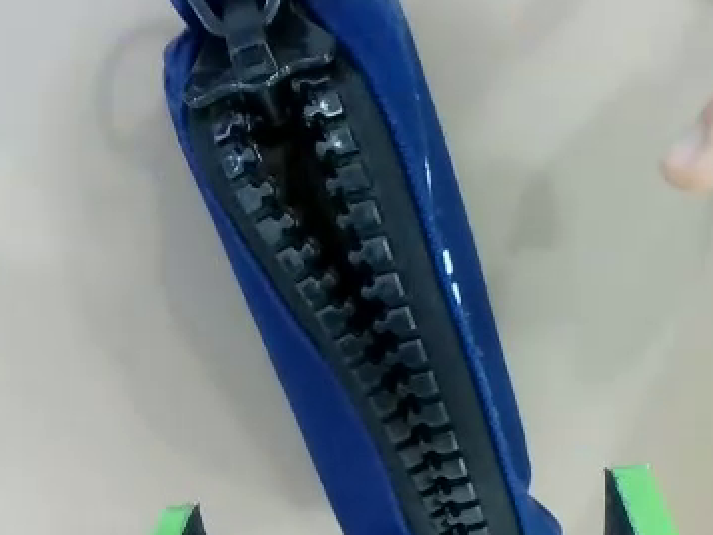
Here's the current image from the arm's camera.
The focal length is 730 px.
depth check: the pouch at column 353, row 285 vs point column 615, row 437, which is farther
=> point column 615, row 437
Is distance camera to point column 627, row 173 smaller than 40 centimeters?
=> yes
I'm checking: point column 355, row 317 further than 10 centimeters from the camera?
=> yes
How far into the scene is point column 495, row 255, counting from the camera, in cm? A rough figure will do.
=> approx. 26 centimeters
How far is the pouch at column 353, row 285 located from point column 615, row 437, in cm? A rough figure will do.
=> approx. 19 centimeters
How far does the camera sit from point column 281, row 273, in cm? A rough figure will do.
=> approx. 16 centimeters
